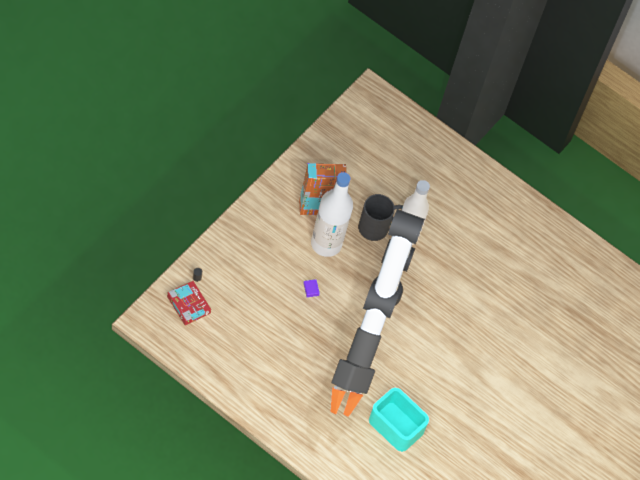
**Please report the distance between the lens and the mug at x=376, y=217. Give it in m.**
4.86

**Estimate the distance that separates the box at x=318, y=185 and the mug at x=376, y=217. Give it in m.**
0.21

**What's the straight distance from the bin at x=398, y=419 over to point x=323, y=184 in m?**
0.58

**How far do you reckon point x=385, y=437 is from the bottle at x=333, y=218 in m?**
0.52

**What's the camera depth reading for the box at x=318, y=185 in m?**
4.73

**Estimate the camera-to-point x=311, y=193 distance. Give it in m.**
4.76

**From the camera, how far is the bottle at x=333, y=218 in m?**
4.64

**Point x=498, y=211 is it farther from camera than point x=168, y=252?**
no

